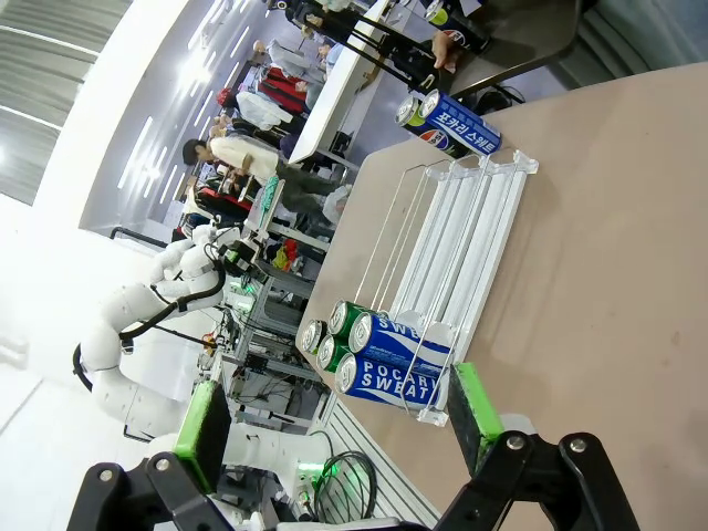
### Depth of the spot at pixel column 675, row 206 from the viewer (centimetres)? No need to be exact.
30

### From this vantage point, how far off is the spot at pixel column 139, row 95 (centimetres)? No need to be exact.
363

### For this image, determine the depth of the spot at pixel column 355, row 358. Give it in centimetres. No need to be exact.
47

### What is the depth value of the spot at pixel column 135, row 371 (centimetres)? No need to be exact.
243

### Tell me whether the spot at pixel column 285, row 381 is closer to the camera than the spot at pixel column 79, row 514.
no

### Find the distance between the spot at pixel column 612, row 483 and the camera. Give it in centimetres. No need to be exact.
8

